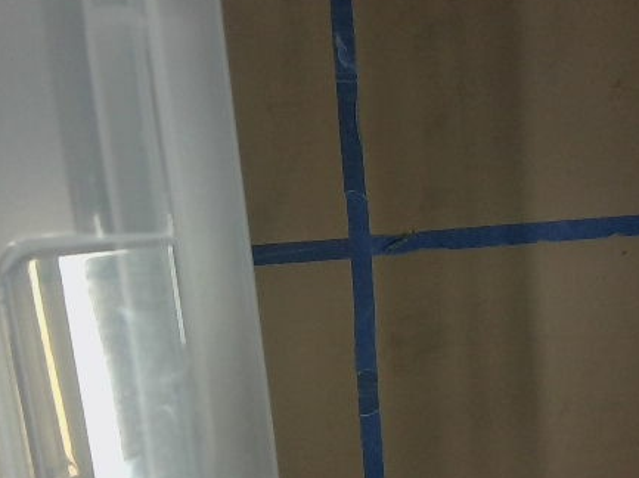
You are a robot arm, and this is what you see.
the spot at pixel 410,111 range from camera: 31.9 centimeters
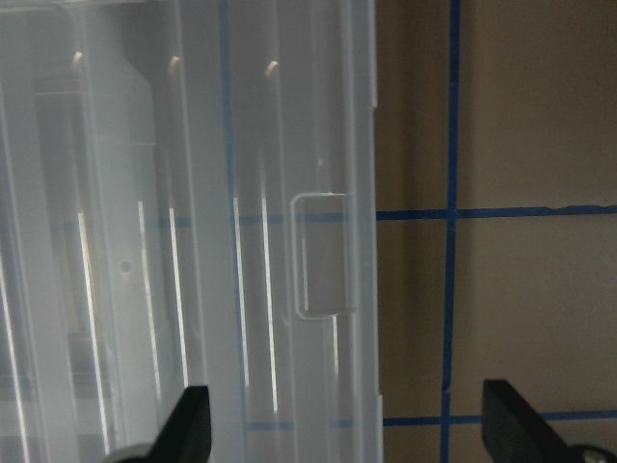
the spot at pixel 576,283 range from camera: 49.4 centimeters
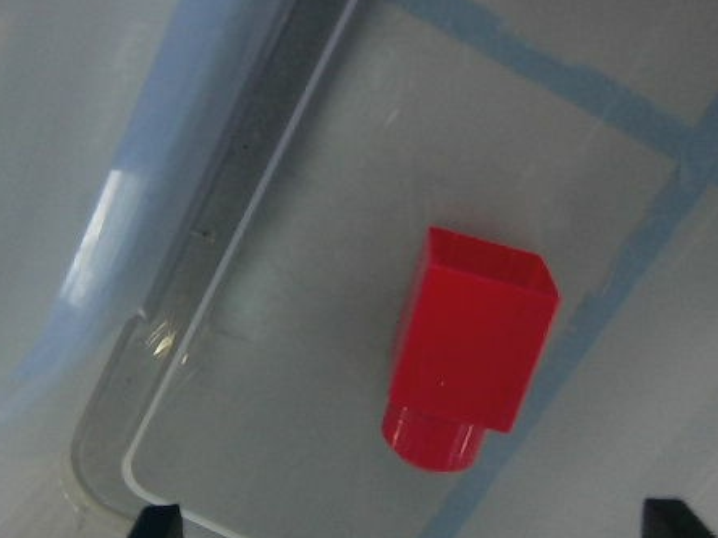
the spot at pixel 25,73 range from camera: 9.4 centimeters
